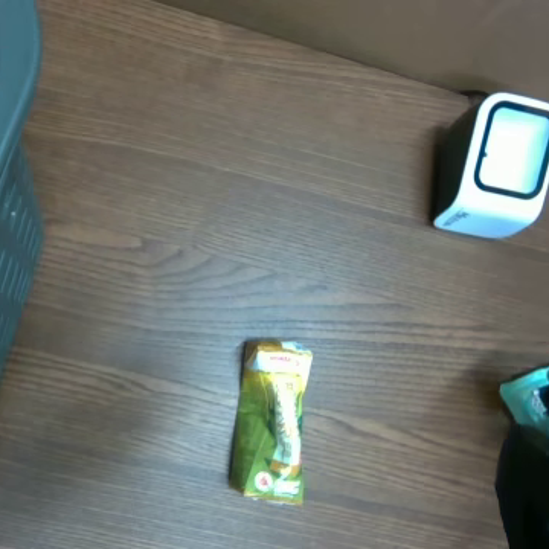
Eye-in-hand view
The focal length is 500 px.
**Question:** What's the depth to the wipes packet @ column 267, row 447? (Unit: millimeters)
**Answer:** 419 millimeters.

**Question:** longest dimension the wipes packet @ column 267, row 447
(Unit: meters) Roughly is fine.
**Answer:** 0.13 meters.

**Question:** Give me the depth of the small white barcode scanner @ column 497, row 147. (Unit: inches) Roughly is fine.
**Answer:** 18 inches.

